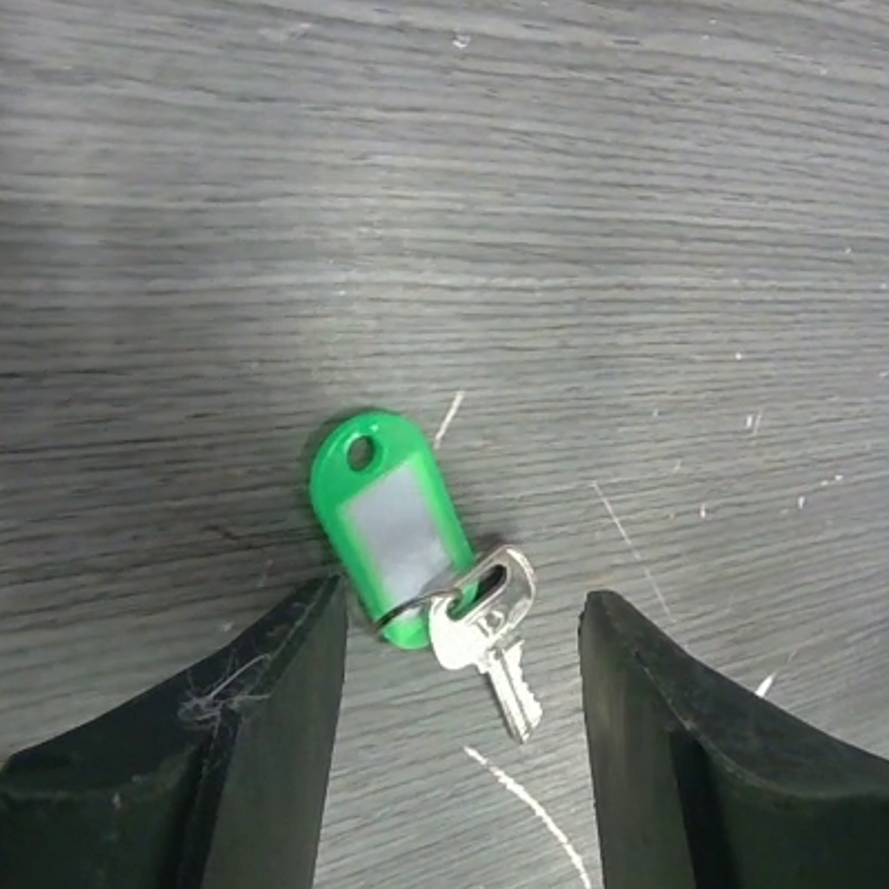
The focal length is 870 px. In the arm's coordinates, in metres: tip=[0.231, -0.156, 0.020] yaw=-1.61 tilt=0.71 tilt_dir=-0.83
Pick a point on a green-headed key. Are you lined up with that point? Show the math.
Green-headed key: at (378, 494)
Where the gripper would land if lowered straight down: (445, 586)
Error right in the image ≈ -0.011 m
Error up in the image ≈ 0.020 m
Image right, in the arm's axes = (cos(yaw), sin(yaw)) = (cos(-1.61), sin(-1.61)) = (-0.039, -0.999)
Image up, in the arm's axes = (-sin(yaw), cos(yaw)) = (0.999, -0.039)
Move = error right · image right + error up · image up = -0.011 · (-0.039, -0.999) + 0.020 · (0.999, -0.039) = (0.020, 0.010) m
Target = tip + move = (0.231, -0.156) + (0.020, 0.010) = (0.251, -0.146) m
Length of the move = √(0.020² + 0.010²) = 0.022 m
Lined up (within 0.02 m)? 0.022 ≥ 0.02, so no
